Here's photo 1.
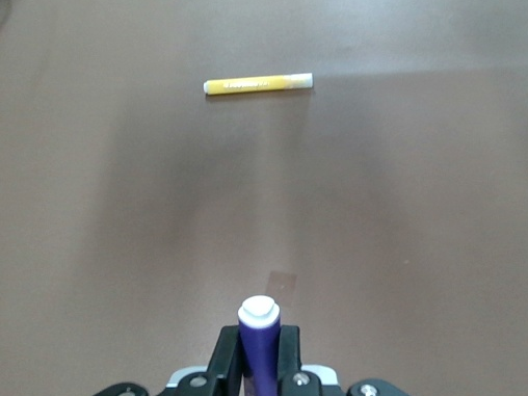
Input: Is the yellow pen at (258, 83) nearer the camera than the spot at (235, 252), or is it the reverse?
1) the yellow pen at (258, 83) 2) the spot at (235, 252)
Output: 2
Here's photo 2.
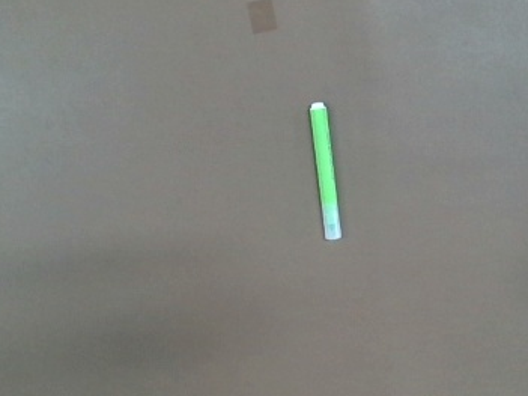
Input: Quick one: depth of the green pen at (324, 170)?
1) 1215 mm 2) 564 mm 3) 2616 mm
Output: 2
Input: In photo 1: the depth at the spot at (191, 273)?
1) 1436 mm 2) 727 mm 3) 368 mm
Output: 3
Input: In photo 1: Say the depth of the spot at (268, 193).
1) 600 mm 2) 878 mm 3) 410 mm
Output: 3
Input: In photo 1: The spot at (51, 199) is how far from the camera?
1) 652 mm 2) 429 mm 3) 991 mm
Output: 2
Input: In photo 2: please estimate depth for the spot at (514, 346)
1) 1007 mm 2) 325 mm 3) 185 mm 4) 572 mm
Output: 4
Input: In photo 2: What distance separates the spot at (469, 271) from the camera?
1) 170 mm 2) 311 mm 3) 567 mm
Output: 3
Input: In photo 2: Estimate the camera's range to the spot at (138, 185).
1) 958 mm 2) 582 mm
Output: 2
